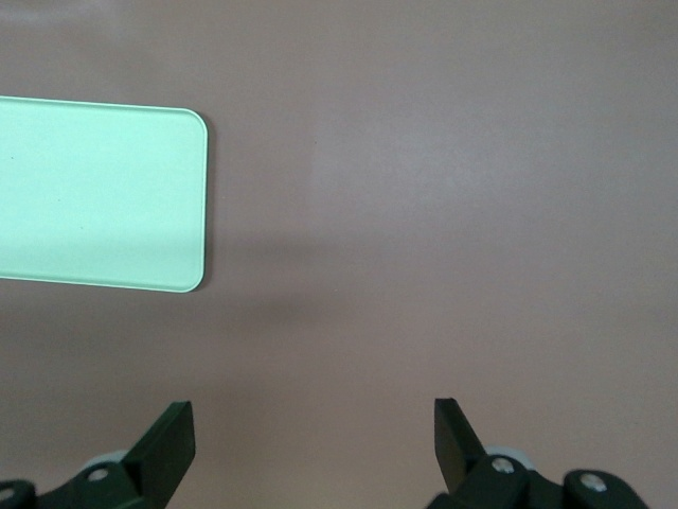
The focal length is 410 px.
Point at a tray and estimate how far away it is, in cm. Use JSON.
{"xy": [102, 180], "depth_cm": 59.9}
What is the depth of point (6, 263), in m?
0.621
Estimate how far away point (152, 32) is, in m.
0.572
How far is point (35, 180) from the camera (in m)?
0.601
